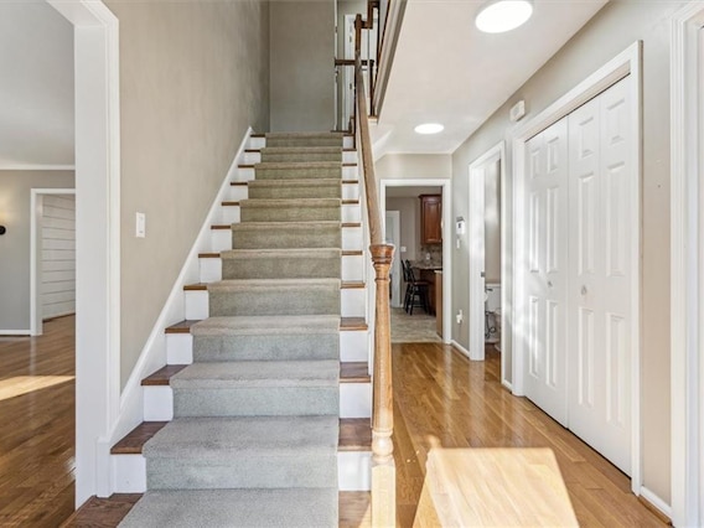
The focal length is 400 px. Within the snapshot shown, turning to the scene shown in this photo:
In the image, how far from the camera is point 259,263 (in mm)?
2713

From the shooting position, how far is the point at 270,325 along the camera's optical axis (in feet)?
7.08

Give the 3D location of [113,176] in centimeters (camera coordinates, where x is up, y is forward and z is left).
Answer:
(35, 160, 97)

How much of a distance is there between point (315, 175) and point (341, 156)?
19.2 inches

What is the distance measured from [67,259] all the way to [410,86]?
752cm

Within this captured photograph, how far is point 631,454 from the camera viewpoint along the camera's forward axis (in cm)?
188

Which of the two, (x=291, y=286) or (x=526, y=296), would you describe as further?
(x=526, y=296)

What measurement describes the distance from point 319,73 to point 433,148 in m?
2.35

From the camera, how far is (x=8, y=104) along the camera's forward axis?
3.54 m

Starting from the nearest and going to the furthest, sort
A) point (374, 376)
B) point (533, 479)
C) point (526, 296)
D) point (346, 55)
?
point (374, 376) → point (533, 479) → point (526, 296) → point (346, 55)

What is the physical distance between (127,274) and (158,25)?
1.31m

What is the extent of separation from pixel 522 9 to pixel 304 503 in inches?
96.3

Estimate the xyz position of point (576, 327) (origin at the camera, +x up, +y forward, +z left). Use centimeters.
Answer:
(-38, 241, -135)

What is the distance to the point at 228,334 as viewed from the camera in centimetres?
212

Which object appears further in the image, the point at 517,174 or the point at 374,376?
the point at 517,174

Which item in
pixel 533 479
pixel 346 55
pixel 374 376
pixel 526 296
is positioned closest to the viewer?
pixel 374 376

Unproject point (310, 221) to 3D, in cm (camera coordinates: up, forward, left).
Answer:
(34, 319, 34)

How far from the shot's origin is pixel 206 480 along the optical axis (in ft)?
5.17

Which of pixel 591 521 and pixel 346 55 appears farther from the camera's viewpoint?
pixel 346 55

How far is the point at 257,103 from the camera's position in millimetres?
4724

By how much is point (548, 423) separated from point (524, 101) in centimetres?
222

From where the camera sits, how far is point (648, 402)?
173 cm

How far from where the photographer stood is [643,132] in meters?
1.75
